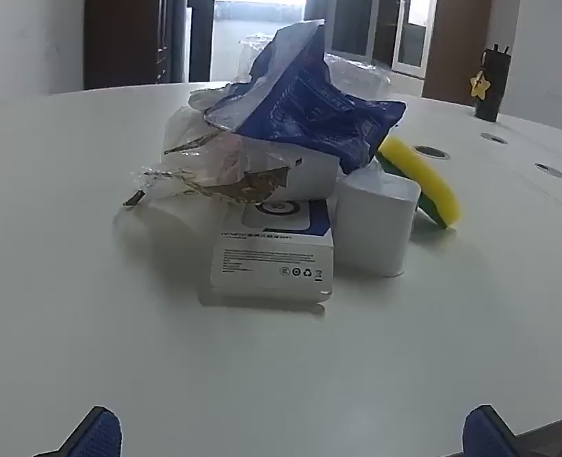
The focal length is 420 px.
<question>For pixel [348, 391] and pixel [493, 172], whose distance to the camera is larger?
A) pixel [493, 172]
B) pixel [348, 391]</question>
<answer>A</answer>
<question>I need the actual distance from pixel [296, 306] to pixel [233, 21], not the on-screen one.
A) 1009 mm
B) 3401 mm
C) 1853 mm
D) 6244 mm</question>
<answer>B</answer>
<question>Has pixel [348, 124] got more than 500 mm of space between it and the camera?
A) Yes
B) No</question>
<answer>B</answer>
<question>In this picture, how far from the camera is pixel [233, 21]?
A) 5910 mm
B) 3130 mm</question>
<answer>B</answer>
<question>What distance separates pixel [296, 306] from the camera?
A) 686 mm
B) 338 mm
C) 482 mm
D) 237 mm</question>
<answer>D</answer>
